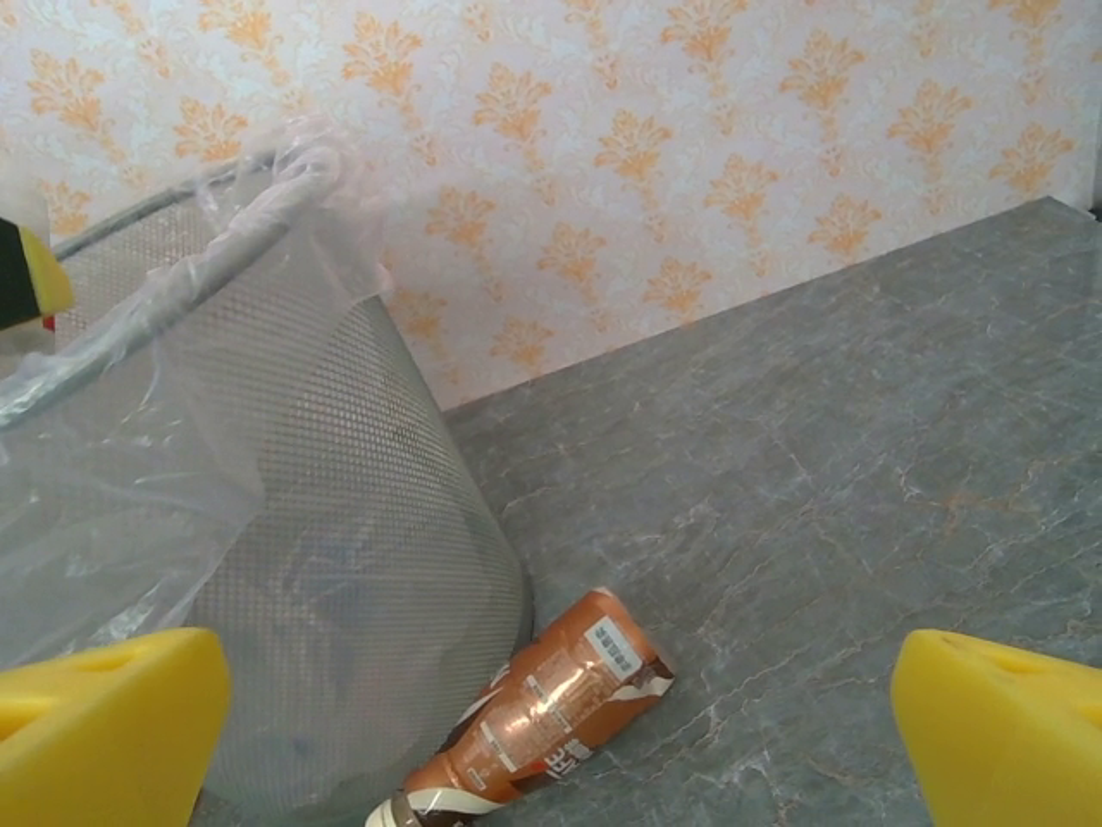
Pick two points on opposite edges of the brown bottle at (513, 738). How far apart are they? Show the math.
Physical size ≈ 4.9 cm
Opposite edges: (479, 697), (548, 780)
Size in pixels = √((548 - 479)² + (780 - 697)²) = 108 px
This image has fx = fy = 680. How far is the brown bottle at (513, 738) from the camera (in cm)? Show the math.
Depth = focal length × physical size / size in pixels = 680 × 4.9 / 108 = 30.9 cm
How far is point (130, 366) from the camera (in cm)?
18.2
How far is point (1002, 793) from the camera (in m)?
0.073
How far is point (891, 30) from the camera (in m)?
0.462
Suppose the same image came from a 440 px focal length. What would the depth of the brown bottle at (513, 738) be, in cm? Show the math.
Depth = focal length × physical size / size in pixels = 440 × 4.9 / 108 = 20.0 cm
